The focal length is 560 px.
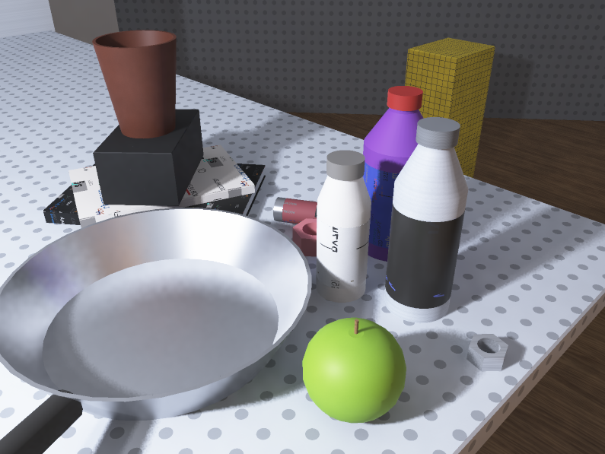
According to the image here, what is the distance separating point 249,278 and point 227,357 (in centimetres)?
10.0

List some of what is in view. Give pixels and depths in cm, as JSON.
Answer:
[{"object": "battery", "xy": [294, 210], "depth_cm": 58.4}, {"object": "nut", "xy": [489, 347], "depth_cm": 42.8}, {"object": "cup", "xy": [140, 80], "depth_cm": 54.6}, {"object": "pan", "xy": [147, 317], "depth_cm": 46.2}]

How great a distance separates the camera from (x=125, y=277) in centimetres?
51.0

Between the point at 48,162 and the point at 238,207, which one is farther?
the point at 48,162

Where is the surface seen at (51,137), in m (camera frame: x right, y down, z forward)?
(-0.366, -0.131, 0.816)

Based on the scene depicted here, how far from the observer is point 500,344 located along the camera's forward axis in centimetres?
41.9

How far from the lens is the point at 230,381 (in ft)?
1.188

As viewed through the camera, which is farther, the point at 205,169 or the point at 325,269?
the point at 205,169

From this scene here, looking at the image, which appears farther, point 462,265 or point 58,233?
point 58,233

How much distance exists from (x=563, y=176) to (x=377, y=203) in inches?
91.20

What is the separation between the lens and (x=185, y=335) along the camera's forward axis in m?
0.443

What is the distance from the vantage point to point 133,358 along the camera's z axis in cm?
42.1

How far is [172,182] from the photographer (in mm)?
568

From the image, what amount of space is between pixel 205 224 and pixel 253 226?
0.051 metres

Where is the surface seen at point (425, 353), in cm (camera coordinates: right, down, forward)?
(9.5, 9.7, 43.1)

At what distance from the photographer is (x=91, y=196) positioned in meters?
0.601

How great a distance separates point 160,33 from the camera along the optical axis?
58.9cm

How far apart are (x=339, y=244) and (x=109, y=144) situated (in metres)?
0.275
